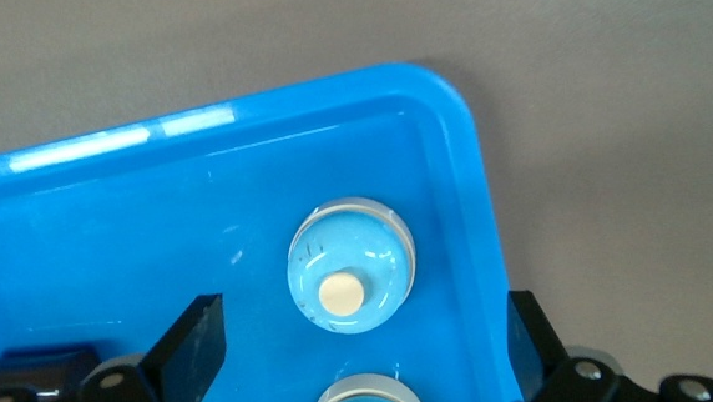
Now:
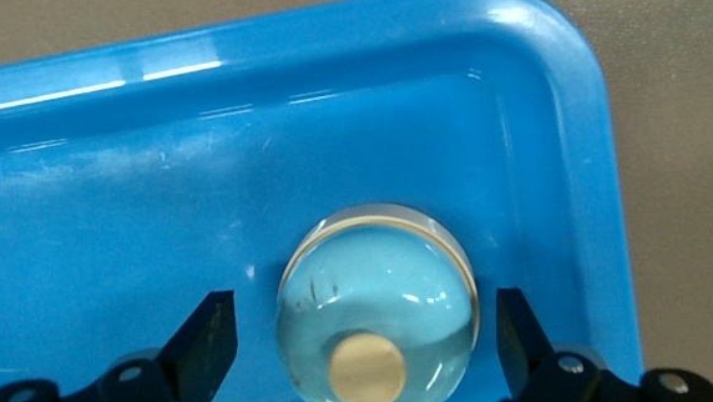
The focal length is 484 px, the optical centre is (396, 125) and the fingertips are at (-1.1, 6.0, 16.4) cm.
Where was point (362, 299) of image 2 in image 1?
[339, 254]
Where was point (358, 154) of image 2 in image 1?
[335, 166]
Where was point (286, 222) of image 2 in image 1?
[291, 211]
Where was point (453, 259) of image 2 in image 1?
[396, 230]
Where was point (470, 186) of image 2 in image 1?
[404, 179]
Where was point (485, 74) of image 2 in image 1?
[407, 114]
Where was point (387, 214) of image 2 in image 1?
[354, 203]
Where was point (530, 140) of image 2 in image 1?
[436, 152]
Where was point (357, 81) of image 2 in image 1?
[330, 122]
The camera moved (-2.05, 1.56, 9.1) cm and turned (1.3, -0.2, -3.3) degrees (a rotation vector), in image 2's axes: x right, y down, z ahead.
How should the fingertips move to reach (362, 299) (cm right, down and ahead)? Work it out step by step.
Same point in image 1: (339, 254)
Lens distortion: small
With the camera's turn undone = (339, 254) rotated by (-1.3, 0.2, 3.3) degrees = (333, 262)
Shift in y = 262 - 299 = -37 px
Pixels from centre = 262 - 125 = 137 px
Depth = (focal length × move down - pixels from centre × move ahead) / shift = (484 × 1.56 - 137 × 9.1) / (-37) = (755.04 - 1246.7) / (-37) = -491.66 / (-37) = 13.3 cm
Right of the camera = (x - centre x) × depth / focal length = (362 - 396) × 13.3 / 484 = -0.9 cm
Down from the camera = (y - centre y) × depth / focal length = (299 - 125) × 13.3 / 484 = 4.8 cm
From the fingertips = (right, down, depth) - fingertips = (-0.9, 4.8, 13.3) - (-1.1, 6.0, 16.4) = (0.2, -1.2, -3.1) cm
Between the fingers? maybe
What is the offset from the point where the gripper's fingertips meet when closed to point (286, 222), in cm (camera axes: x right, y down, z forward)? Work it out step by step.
Same point in image 1: (291, 211)
Lens distortion: small
With the camera's turn undone = (291, 211) rotated by (-1.3, 0.2, 3.3) degrees = (287, 216)
Shift in y = 216 - 222 = -6 px, too small to triangulate
Estimated depth ≈ 16.5 cm
Right of the camera = (x - centre x) × depth / focal length = (286 - 396) × 16.5 / 484 = -3.8 cm
Down from the camera = (y - centre y) × depth / focal length = (222 - 125) × 16.5 / 484 = 3.3 cm
From the fingertips = (right, down, depth) - fingertips = (-3.8, 3.3, 16.5) - (-1.1, 6.0, 16.4) = (-2.7, -2.7, 0.1) cm
Between the fingers? no
